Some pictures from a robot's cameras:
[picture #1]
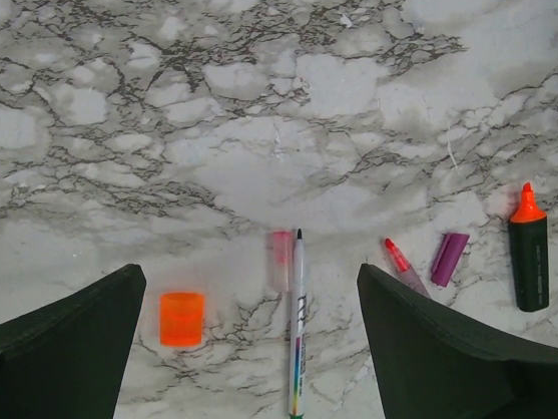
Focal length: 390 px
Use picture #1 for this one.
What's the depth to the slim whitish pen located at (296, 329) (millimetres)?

261 mm.

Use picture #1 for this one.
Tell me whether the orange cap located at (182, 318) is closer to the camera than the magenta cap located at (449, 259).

Yes.

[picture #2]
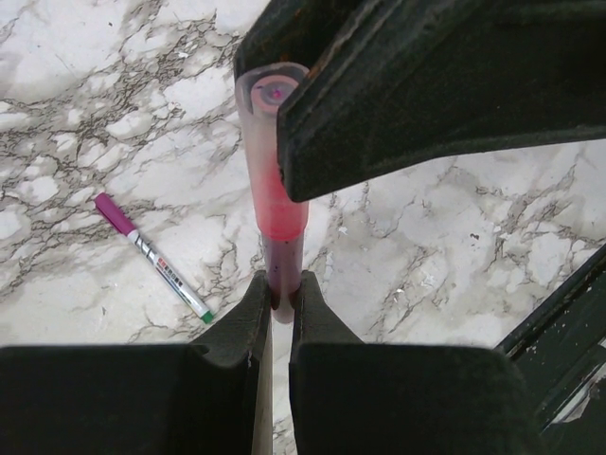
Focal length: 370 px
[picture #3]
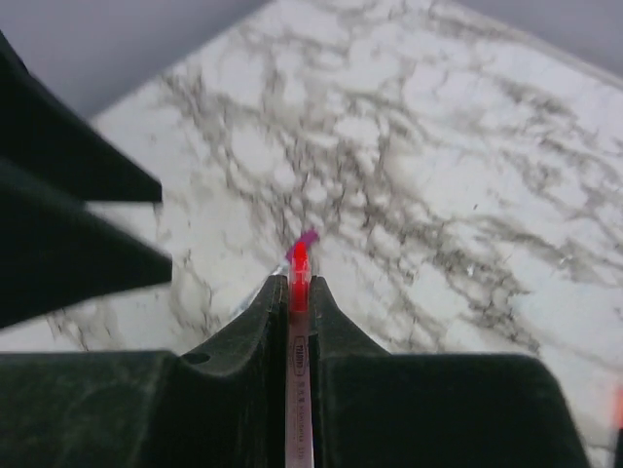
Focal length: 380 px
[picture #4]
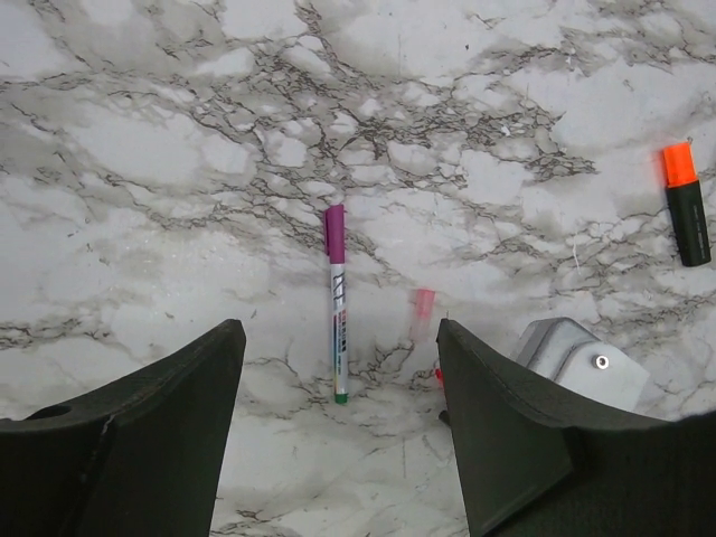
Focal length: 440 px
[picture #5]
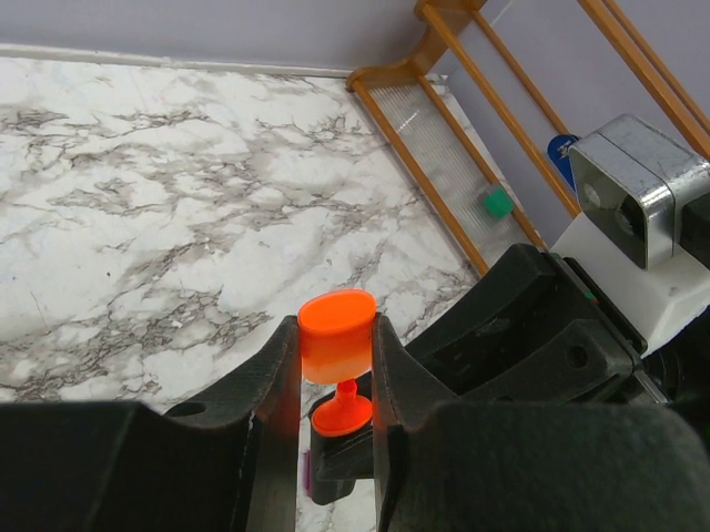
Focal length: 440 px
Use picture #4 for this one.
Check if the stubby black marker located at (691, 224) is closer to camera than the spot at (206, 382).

No.

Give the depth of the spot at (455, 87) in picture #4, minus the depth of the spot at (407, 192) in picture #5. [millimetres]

-301 mm.

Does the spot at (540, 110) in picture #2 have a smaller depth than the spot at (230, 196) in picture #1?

Yes.

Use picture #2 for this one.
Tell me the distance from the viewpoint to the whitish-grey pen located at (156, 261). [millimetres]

312 mm.

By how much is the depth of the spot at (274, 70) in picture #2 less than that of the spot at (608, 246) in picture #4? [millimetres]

303 mm.

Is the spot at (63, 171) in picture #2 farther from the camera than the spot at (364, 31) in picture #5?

No.

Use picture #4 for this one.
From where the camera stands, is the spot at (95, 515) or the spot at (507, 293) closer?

The spot at (95, 515).

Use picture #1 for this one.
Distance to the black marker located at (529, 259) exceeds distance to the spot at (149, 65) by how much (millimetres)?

59 mm.

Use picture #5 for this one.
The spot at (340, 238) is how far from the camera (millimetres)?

534 mm.

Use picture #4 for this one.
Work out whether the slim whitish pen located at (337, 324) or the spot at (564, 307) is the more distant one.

The spot at (564, 307).

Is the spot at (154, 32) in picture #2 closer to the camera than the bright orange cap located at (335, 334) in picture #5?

No.

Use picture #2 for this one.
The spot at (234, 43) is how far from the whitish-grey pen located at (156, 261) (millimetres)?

220 mm.

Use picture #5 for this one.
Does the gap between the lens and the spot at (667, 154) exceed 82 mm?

Yes.

